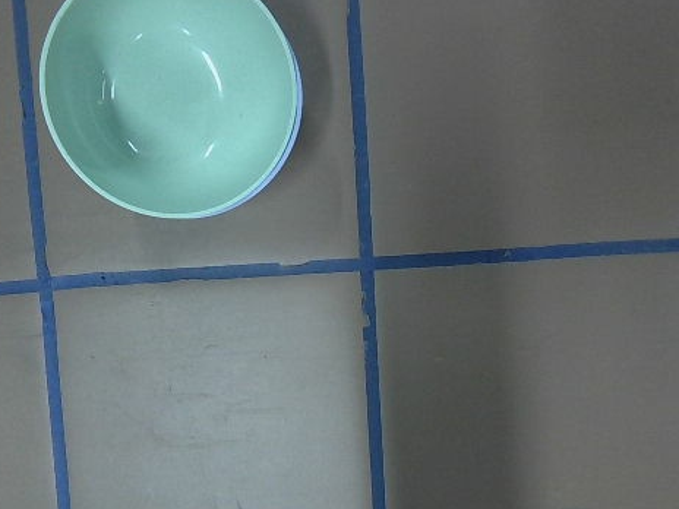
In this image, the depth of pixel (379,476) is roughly 50.3 cm.
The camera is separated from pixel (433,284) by 49.9 cm.
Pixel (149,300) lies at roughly 49.8 cm from the camera.
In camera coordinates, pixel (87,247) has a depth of 49.7 cm.
